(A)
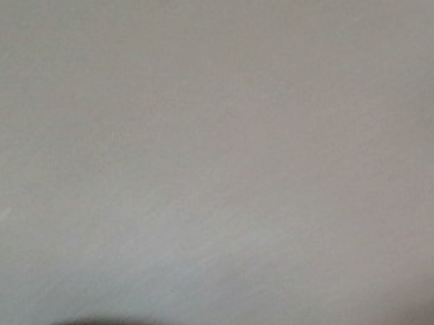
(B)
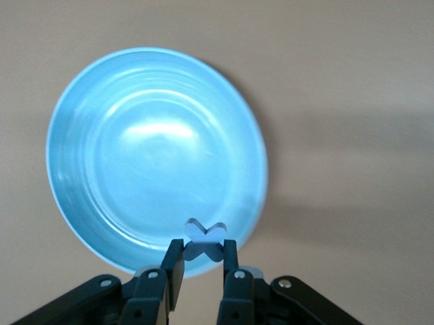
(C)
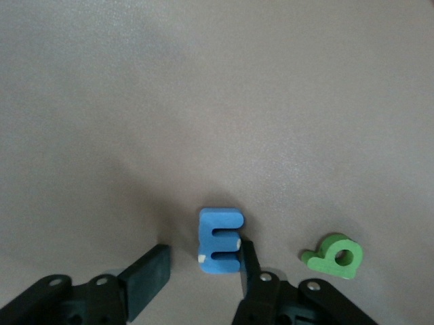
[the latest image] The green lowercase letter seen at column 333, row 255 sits 15.2 cm from the camera.
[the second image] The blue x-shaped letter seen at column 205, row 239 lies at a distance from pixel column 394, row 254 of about 17.5 cm.
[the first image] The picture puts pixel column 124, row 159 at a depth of 25.3 cm.
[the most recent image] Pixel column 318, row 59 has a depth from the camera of 13.9 cm.
